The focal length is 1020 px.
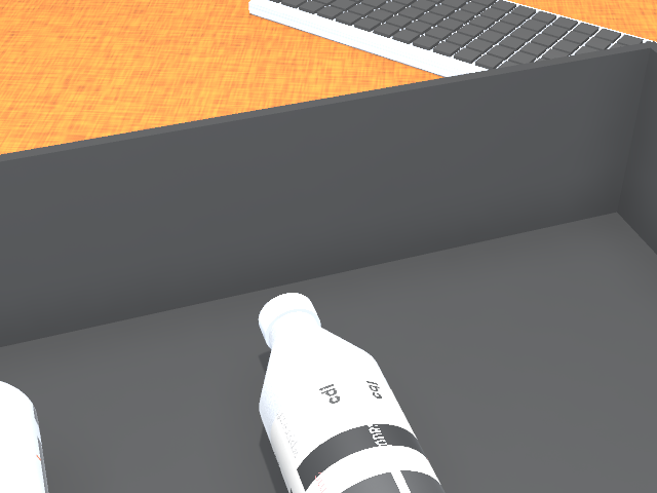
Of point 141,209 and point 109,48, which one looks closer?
point 141,209

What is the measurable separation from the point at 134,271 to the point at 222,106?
0.798ft

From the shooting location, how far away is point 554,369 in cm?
54.8

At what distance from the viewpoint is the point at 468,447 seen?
0.51 m

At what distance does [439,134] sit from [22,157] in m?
0.23

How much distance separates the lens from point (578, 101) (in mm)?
593

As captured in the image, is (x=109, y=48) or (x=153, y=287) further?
(x=109, y=48)

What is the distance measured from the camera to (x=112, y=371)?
21.66 inches

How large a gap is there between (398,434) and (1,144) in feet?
1.40

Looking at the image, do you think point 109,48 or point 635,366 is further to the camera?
point 109,48

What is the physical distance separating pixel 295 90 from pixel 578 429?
38.1 cm

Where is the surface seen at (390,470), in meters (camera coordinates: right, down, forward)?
(0.025, 0.092, 0.418)

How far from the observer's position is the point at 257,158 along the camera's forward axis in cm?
54.6

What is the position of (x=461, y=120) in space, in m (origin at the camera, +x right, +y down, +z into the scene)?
(0.075, -0.071, 0.575)

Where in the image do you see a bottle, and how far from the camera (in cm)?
(334, 411), 44.4 cm

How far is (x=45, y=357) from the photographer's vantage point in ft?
1.83

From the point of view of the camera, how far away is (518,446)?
50.6cm

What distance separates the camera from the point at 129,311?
0.58 metres
